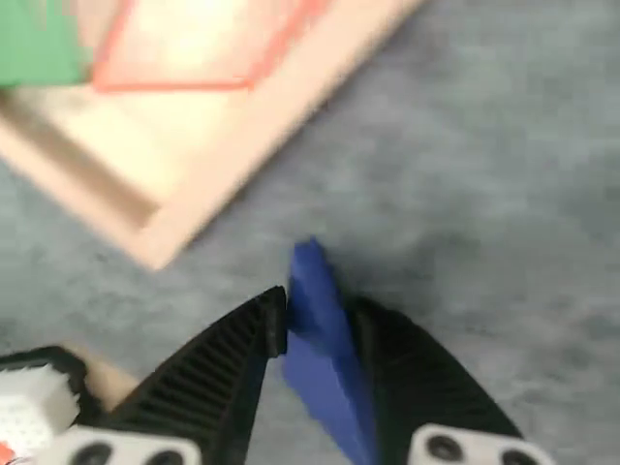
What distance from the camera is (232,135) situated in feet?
0.308

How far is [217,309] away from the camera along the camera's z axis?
0.424 feet

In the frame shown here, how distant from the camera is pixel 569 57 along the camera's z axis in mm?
74

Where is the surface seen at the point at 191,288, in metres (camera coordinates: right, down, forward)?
(-0.037, 0.016, 0.127)

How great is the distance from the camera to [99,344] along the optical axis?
0.151 metres

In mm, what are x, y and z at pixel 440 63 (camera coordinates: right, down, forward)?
(22, -30, 79)

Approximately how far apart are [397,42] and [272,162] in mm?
36

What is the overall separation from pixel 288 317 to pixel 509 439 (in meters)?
0.064

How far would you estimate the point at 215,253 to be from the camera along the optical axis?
0.383 ft

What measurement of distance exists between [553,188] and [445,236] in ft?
0.078

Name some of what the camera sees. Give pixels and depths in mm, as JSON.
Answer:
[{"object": "tray", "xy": [243, 145], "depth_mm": 95}]

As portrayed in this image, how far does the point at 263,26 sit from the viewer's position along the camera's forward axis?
0.085m

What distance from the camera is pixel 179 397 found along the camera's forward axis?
0.280 feet

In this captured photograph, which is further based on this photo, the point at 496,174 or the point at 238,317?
the point at 238,317

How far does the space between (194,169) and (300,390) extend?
7.8 centimetres

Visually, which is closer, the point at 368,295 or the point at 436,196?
the point at 436,196

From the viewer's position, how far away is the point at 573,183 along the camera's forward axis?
8.6 centimetres

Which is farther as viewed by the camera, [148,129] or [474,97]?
[148,129]
